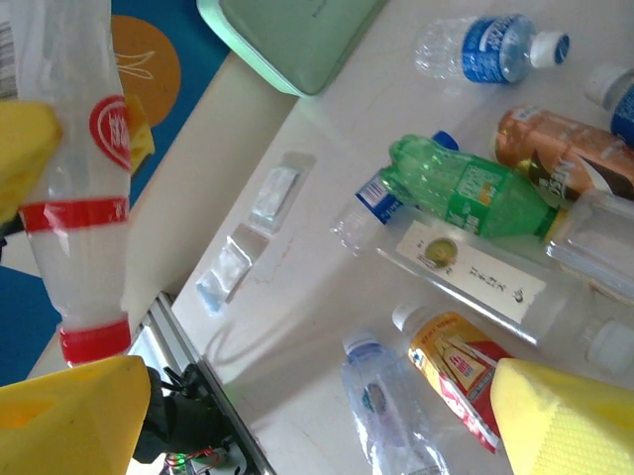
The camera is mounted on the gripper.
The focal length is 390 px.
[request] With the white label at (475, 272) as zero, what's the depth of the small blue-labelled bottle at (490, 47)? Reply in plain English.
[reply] The distance from the camera to the small blue-labelled bottle at (490, 47) minus the distance to the white label at (475, 272) comes out to 8.5 centimetres.
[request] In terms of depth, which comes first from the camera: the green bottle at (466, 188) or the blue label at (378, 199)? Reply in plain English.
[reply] Between the blue label at (378, 199) and the green bottle at (466, 188), the nearer to the camera turns out to be the green bottle.
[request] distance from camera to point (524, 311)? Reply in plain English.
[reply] The distance from the camera to point (524, 311) comes out to 26.1 centimetres.
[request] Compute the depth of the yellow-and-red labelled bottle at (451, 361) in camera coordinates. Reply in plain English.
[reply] Relative to the camera, the yellow-and-red labelled bottle at (451, 361) sits at a depth of 27.8 centimetres.
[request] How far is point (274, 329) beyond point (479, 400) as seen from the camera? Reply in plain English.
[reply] The range offset of point (274, 329) beyond point (479, 400) is 23.9 centimetres.
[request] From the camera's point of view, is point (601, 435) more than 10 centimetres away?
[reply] Nope.
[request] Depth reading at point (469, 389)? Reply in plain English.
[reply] Point (469, 389) has a depth from the camera of 26.3 centimetres.
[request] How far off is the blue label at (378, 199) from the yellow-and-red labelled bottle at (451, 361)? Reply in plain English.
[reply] Measured point to point, the yellow-and-red labelled bottle at (451, 361) and the blue label at (378, 199) are 17.7 centimetres apart.
